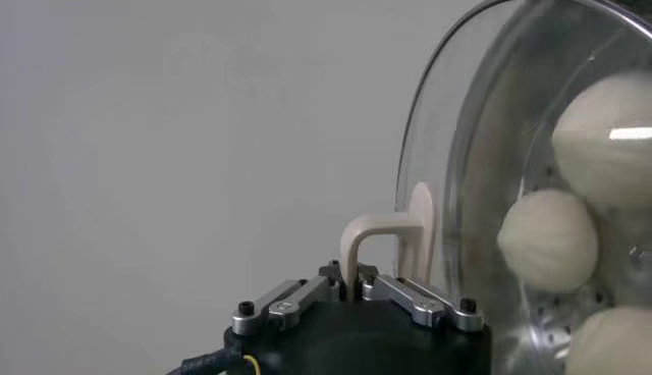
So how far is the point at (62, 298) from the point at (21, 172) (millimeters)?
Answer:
~212 millimeters
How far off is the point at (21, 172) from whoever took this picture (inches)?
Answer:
~20.9 inches
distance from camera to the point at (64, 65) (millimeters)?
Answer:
~509 millimeters
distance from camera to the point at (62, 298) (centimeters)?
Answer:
~55.0 centimeters
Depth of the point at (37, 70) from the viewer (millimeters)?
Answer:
~513 millimeters
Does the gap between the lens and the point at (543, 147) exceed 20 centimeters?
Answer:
Yes
